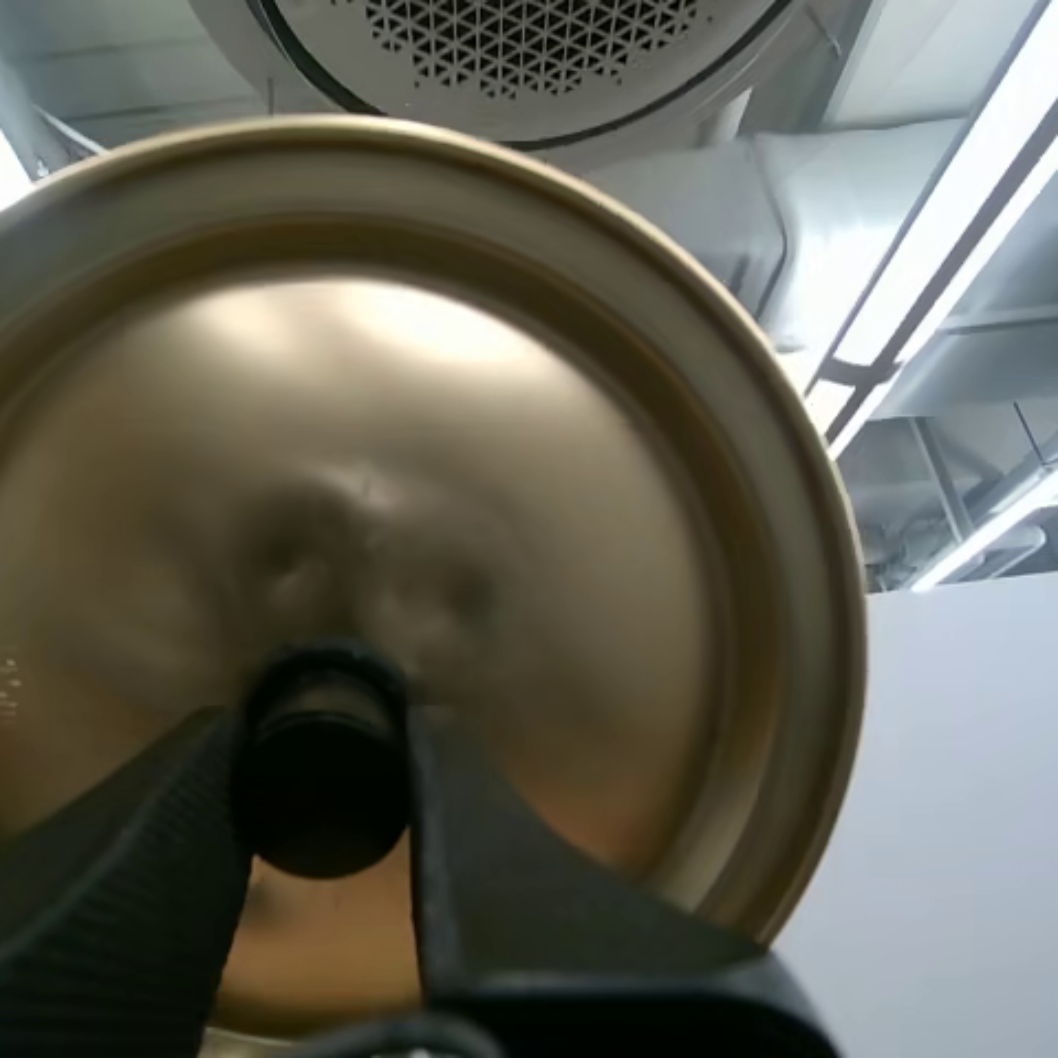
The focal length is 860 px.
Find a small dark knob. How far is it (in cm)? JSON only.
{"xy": [325, 776], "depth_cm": 11.5}
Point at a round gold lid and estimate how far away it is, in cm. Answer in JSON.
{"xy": [95, 505], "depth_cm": 14.3}
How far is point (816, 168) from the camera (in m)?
2.247
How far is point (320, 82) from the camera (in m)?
1.374
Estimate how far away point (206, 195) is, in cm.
13.1
